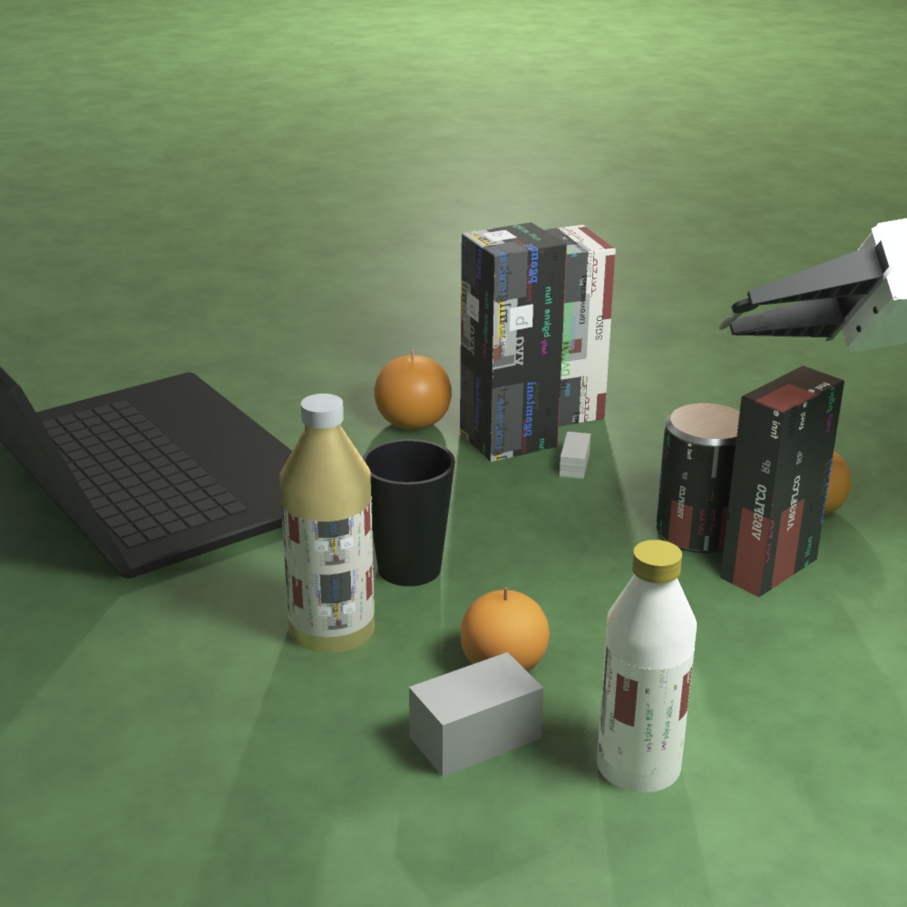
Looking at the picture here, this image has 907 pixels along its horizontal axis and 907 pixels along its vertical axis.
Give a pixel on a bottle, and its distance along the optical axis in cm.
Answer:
(647, 674), 87.0 cm

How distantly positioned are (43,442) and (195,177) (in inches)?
45.14

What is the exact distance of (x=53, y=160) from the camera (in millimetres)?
2177

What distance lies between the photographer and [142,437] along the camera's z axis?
1.328 meters

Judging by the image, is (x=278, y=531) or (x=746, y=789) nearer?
(x=746, y=789)

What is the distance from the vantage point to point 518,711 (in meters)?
0.940

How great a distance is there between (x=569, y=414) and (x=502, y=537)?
22.6cm

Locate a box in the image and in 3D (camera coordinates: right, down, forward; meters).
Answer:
[512, 339], at (0.054, -0.104, 1.263)

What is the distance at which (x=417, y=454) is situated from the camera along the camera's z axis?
113.8cm

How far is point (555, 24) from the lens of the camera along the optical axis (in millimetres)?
3141

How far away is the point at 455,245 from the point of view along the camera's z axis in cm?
184.6

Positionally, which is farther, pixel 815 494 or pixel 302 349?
pixel 302 349

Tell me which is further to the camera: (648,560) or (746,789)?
(746,789)

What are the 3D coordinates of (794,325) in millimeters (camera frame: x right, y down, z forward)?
(236, -89, 952)

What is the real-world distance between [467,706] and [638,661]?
0.127 m

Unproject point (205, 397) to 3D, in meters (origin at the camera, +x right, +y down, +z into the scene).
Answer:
(-0.253, -0.057, 1.408)

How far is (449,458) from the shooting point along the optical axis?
43.82 inches

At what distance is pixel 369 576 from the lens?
1.042 metres

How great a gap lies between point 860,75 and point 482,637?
81.98 inches
